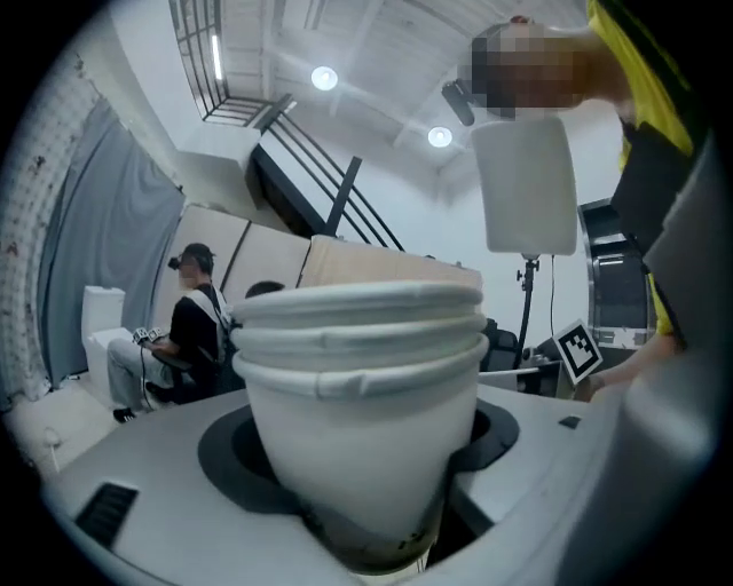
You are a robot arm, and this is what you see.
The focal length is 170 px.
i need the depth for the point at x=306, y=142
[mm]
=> Roughly 2024 mm from the viewpoint.
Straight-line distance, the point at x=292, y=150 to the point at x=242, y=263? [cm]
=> roughly 166.6 cm
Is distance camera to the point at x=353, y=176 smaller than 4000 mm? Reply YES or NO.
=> YES.
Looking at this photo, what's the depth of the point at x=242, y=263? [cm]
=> I'd say 148.2 cm.
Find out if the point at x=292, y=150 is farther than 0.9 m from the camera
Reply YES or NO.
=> YES.
